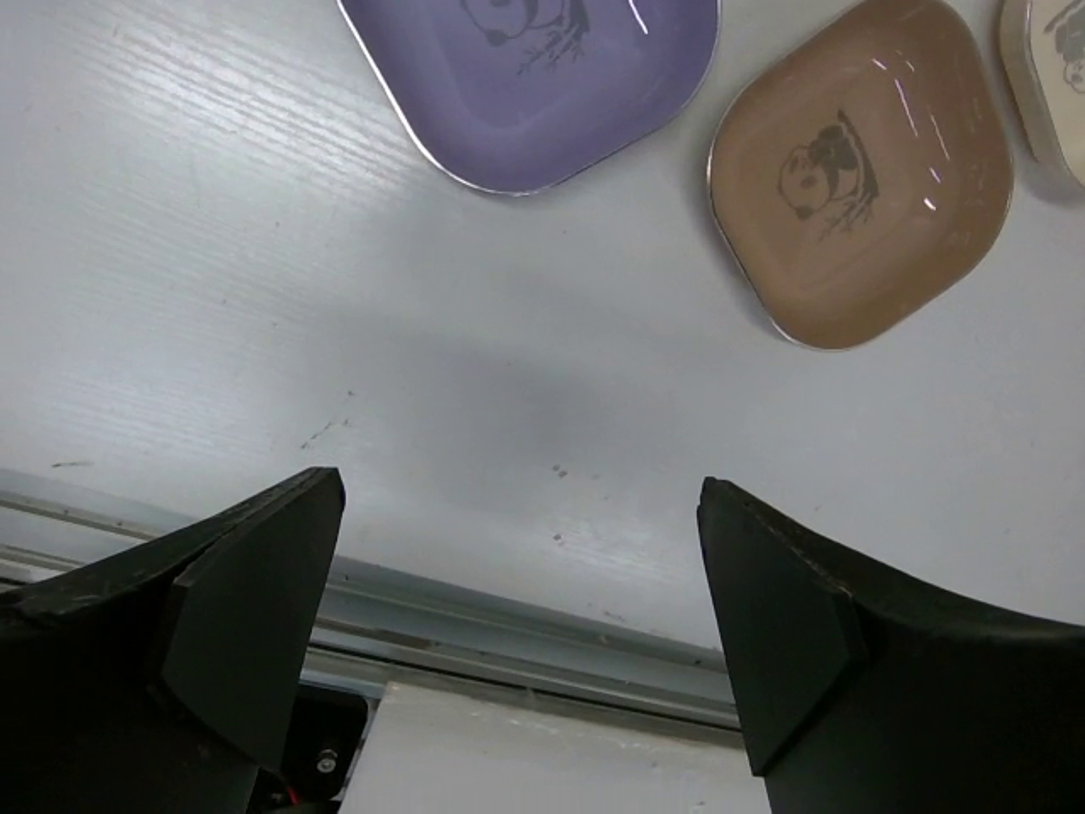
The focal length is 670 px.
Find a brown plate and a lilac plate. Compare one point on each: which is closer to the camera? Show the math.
Brown plate: at (860, 170), depth ≈ 34.3 cm
Lilac plate: at (517, 92), depth ≈ 30.2 cm
Depths: 30.2 < 34.3
Answer: lilac plate
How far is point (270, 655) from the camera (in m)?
0.113
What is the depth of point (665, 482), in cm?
37.8
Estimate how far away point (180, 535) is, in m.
0.102
